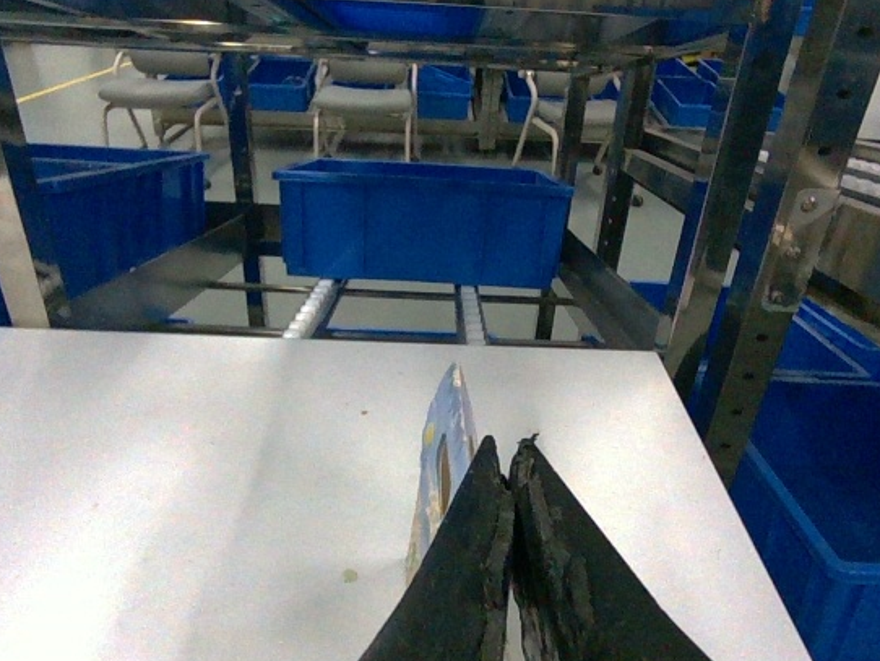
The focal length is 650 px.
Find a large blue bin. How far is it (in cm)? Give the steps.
Position in the image: (358, 220)
Opposite edges: (281, 216), (563, 229)
Apparent size = sqrt((563 - 281)**2 + (229 - 216)**2) = 282 px
Physical size ~ 45.1 cm
Depth = focal length * physical size / apparent size = 650 * 45.1 / 282 = 104.0 cm
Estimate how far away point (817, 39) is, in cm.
54.9
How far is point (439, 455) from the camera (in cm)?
31.2
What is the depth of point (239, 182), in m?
1.32
